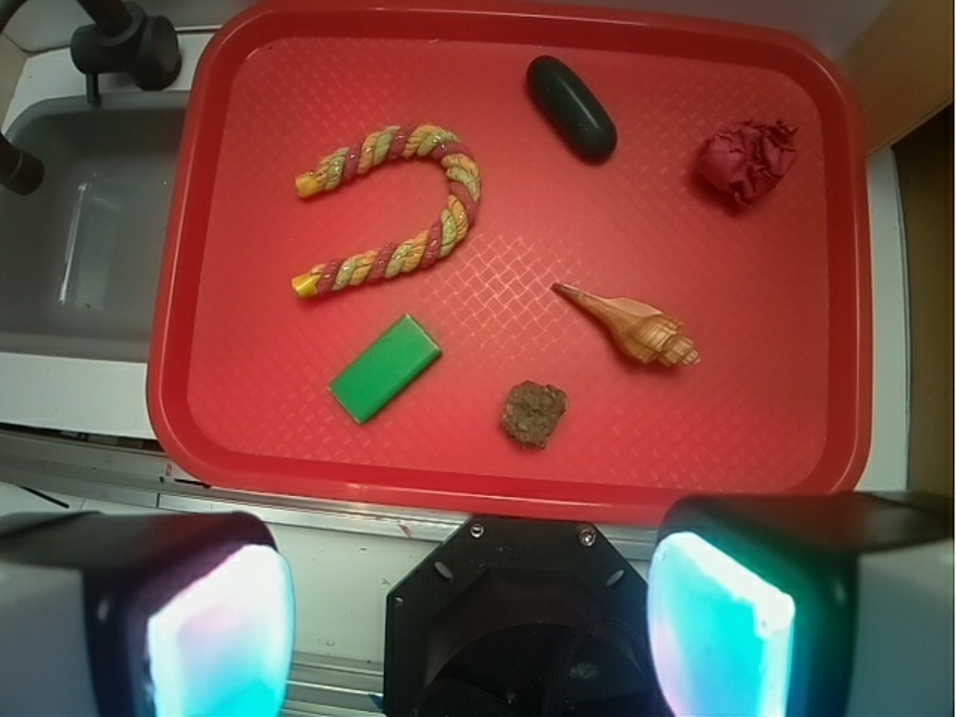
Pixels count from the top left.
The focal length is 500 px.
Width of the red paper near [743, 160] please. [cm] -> 4.5 centimeters.
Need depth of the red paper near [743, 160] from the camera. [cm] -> 26.4 centimeters.
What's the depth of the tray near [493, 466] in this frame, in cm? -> 28.1 centimeters.
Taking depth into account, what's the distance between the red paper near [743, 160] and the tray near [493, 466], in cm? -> 22.2 centimeters.
